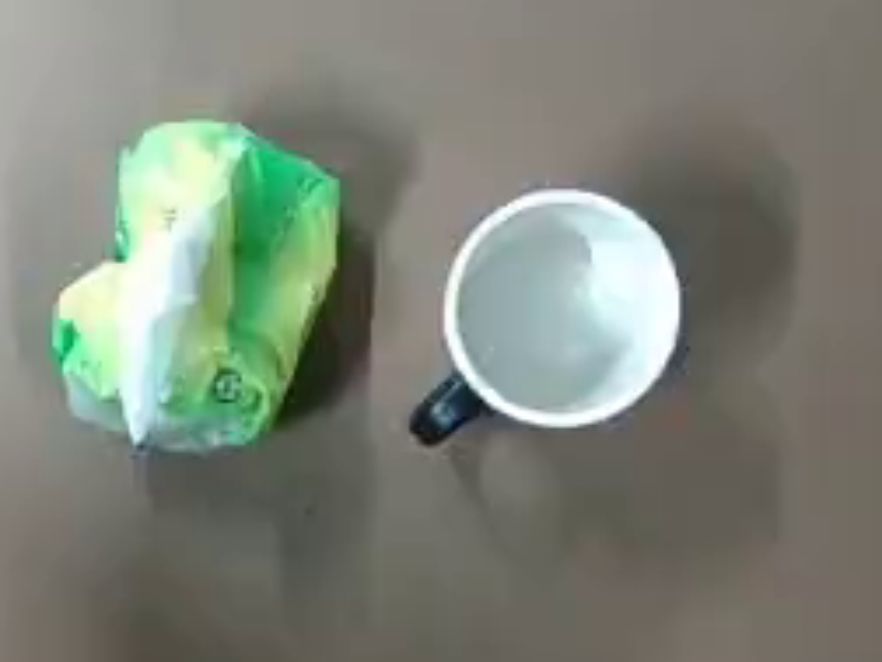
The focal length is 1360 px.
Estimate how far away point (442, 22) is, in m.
0.623
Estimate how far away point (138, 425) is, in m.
0.550
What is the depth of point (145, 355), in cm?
53.8
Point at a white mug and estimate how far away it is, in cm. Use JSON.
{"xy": [558, 285], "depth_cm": 62.7}
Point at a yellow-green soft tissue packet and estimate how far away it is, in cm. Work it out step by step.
Pixel: (180, 338)
Endpoints: (132, 438), (262, 143)
Size in the image = √((262 − 132)² + (438 − 143)²) = 322 px
True size ≈ 13.7 cm
Depth = focal length × true size / size in the image = 1360 × 13.7 / 322 = 57.9 cm
